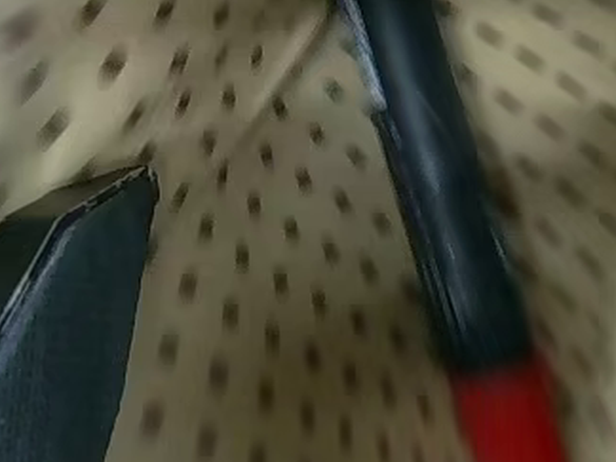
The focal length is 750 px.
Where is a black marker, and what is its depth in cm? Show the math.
Pixel: (421, 187)
Edge pixels: (407, 232), (488, 208)
Size in pixels = √((488 - 407)² + (232 - 208)²) = 84 px
True size ≈ 1.4 cm
Depth = focal length · true size / size in pixels = 750 · 1.4 / 84 = 12.5 cm
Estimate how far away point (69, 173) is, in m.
0.089
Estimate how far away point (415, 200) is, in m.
0.125
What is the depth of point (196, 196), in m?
0.123
